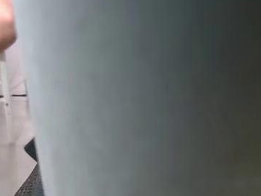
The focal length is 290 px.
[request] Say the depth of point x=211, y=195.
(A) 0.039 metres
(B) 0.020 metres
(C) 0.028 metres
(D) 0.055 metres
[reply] (D) 0.055 metres
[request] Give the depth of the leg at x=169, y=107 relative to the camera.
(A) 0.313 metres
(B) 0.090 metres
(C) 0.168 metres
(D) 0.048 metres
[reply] (D) 0.048 metres
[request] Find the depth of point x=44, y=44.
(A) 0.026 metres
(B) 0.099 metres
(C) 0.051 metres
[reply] (C) 0.051 metres
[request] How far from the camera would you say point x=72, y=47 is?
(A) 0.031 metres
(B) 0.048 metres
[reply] (B) 0.048 metres
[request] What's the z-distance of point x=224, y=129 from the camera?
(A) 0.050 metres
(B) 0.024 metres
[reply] (A) 0.050 metres
